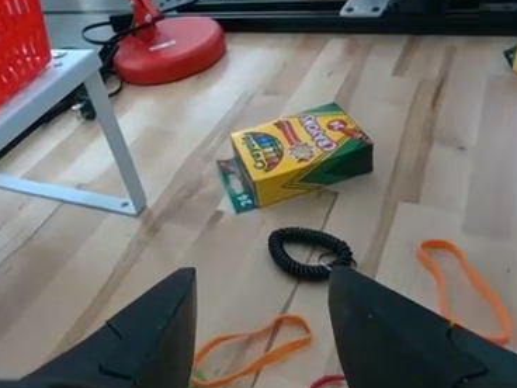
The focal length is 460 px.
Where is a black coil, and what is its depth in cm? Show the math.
Pixel: (287, 235)
Endpoints: (270, 254), (351, 254)
Size in the image = 351 - 270 = 81 px
Real size ≈ 5.3 cm
Depth = focal length × real size / size in the image = 460 × 5.3 / 81 = 30.1 cm
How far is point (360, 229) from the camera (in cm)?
31.8
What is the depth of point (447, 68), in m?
0.452
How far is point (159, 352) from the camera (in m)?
0.068
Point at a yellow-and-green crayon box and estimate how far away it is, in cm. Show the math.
Pixel: (302, 151)
Endpoints: (222, 177), (363, 133)
Size in the image = √((363 - 222)² + (177 - 133)²) = 148 px
Real size ≈ 12.1 cm
Depth = focal length × real size / size in the image = 460 × 12.1 / 148 = 37.6 cm
